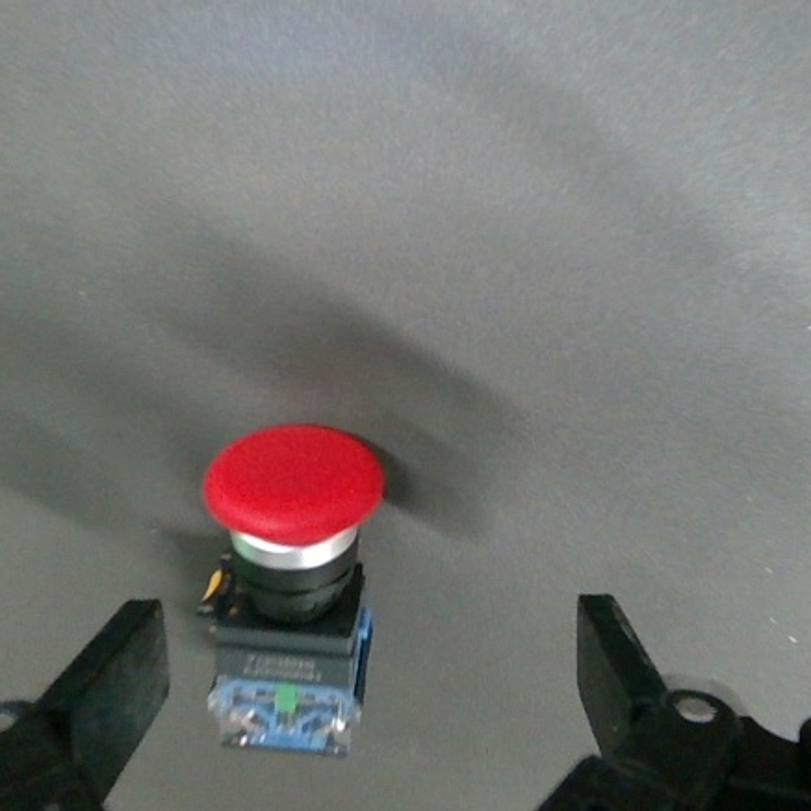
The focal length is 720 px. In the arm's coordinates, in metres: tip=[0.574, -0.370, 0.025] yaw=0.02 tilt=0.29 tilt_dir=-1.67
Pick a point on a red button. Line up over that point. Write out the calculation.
Red button: pixel (292, 485)
Going straight down, the gripper lands at: (384, 563)
Error right in the picture ≈ -0.016 m
Error up in the picture ≈ 0.040 m
Picture right, in the arm's axes = (cos(yaw), sin(yaw)) = (cos(0.02), sin(0.02)) = (1.000, 0.020)
Picture up, in the arm's axes = (-sin(yaw), cos(yaw)) = (-0.020, 1.000)
Move = error right × picture right + error up × picture up = -0.016 × (1.000, 0.020) + 0.040 × (-0.020, 1.000) = (-0.017, 0.040) m
Goal = tip + move = (0.574, -0.370) + (-0.017, 0.040) = (0.557, -0.330) m
Length of the move = √((-0.017)² + 0.040²) = 0.043 m
Already lined up (within 0.02 m)? 0.043 ≥ 0.02, so no
